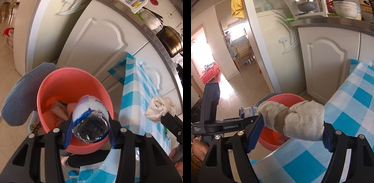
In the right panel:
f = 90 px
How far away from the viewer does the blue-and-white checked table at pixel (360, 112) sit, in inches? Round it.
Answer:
5 in.
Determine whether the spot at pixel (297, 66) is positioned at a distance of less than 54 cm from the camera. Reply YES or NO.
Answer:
NO.
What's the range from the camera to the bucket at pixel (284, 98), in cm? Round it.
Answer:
37 cm.
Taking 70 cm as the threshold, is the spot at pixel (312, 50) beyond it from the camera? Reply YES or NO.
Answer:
NO.
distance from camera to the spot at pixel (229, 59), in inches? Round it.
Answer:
75 in.
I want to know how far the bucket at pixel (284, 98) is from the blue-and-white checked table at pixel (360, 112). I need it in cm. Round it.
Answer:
29 cm.
